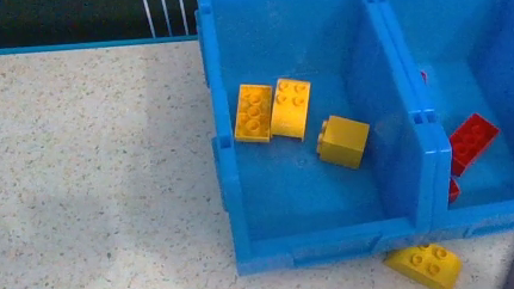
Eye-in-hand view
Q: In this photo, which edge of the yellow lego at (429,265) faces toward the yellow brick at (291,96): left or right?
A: left
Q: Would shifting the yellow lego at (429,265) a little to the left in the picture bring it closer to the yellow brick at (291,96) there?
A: yes
